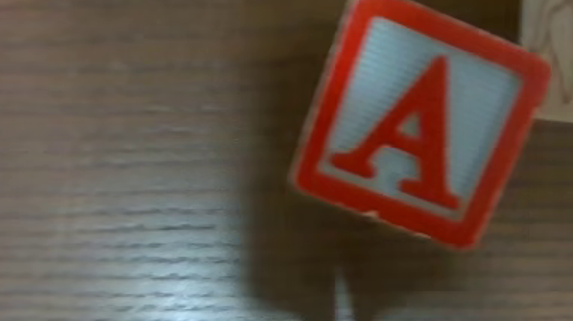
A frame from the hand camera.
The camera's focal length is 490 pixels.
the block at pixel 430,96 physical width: 1.2 in.
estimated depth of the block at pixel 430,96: 2.7 in.
